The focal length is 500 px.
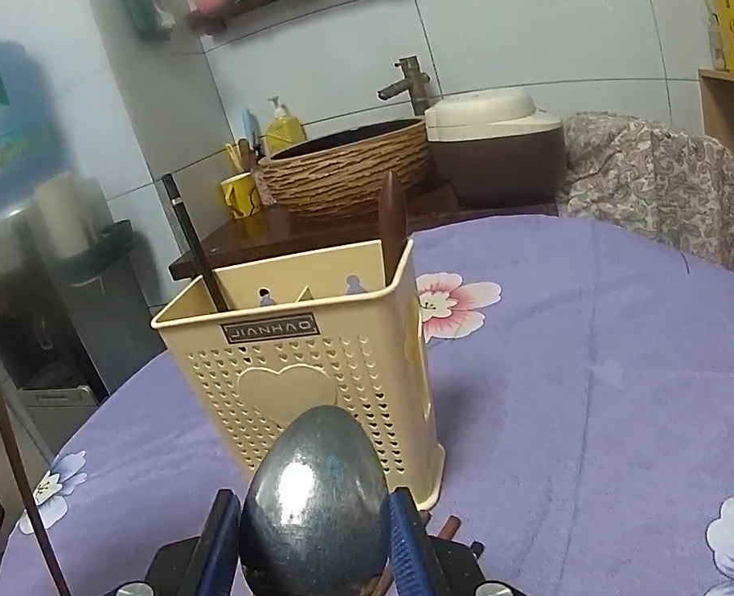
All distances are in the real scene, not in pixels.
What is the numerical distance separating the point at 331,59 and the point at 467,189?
0.622m

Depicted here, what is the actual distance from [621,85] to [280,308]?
1192 millimetres

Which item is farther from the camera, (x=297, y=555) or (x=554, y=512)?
(x=554, y=512)

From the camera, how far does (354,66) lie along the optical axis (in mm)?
1179

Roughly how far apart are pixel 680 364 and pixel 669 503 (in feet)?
0.469

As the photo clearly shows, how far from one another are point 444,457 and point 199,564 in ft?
0.877

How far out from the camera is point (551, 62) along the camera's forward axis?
3.491 ft

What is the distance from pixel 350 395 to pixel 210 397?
8.8 cm

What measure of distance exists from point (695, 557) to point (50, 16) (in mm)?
1355

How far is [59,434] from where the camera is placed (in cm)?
105.2

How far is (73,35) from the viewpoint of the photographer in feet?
2.795

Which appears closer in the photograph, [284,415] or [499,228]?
[284,415]

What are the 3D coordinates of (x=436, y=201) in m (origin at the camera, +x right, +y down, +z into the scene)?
(0.132, -0.183, 0.911)

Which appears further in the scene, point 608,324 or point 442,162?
point 442,162

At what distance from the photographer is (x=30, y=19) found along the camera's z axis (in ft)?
2.744

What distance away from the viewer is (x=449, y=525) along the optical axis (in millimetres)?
264

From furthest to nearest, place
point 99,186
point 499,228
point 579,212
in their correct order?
1. point 99,186
2. point 579,212
3. point 499,228

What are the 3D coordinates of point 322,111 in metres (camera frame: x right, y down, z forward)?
(-0.106, -0.502, 1.252)

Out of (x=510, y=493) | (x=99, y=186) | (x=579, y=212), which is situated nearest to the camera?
(x=510, y=493)

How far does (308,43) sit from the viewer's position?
1.170 m

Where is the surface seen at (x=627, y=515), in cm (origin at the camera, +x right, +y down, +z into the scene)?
(15.7, 11.9, 24.1)

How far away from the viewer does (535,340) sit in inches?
16.53

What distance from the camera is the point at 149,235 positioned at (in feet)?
3.494
